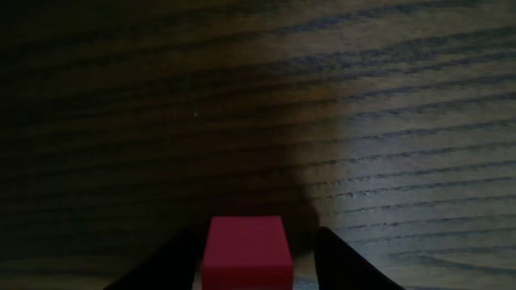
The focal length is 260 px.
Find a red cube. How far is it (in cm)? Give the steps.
Position in the image: (247, 258)
Endpoints: (205, 252), (289, 252)
Span in pixels = 289 − 205 = 84 px
Real span ≈ 2.5 cm
Distance from the camera = focal length × real span ÷ span in pixels = 260 × 2.5 ÷ 84 = 7.7 cm
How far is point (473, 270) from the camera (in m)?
0.108
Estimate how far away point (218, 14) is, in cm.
7.9
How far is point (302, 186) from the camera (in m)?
0.096
